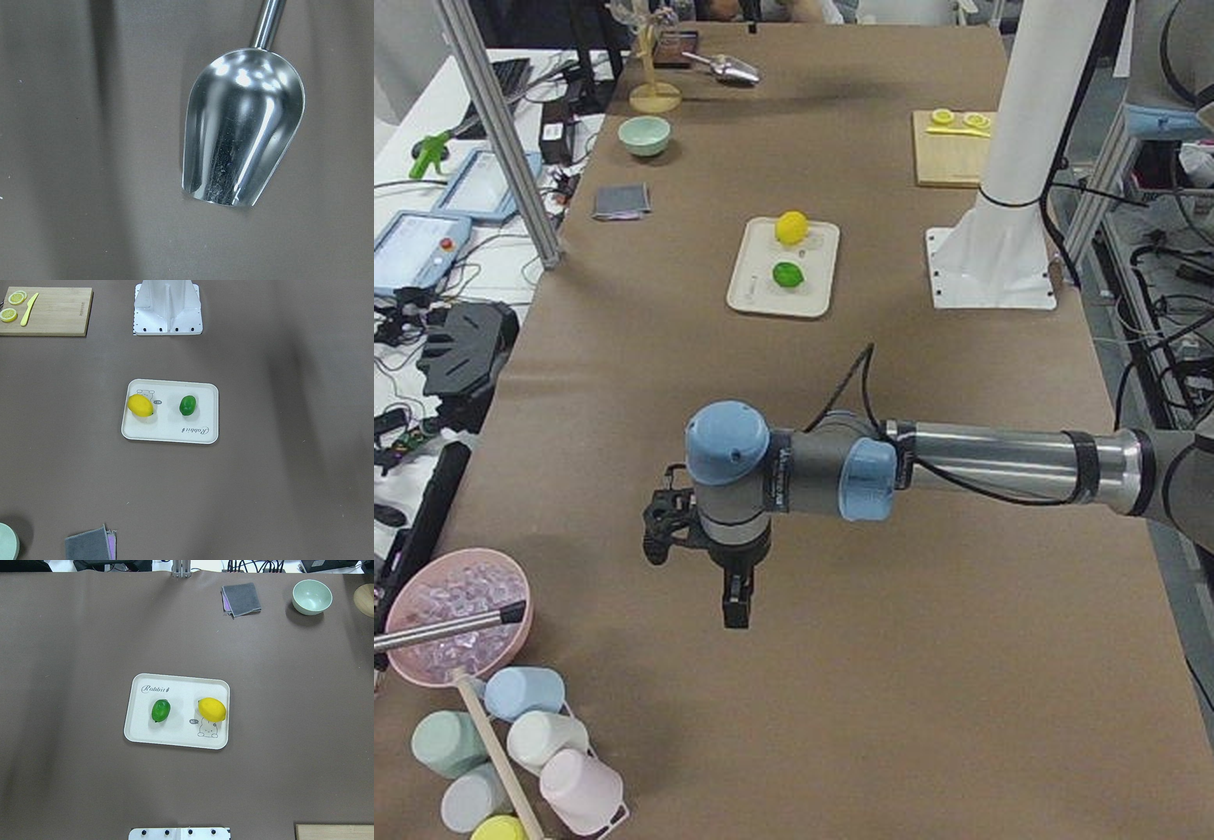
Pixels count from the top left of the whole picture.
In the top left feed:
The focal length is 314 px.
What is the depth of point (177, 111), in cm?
30.8
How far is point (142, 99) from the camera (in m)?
0.306
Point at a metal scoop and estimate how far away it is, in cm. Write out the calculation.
Position in the image: (240, 128)
Edge pixels: (199, 75), (299, 124)
Span in the image = sqrt((299 - 199)^2 + (124 - 75)^2) = 111 px
True span ≈ 9.7 cm
Depth = focal length * true span / span in the image = 314 * 9.7 / 111 = 27.4 cm
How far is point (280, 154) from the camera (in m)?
0.284
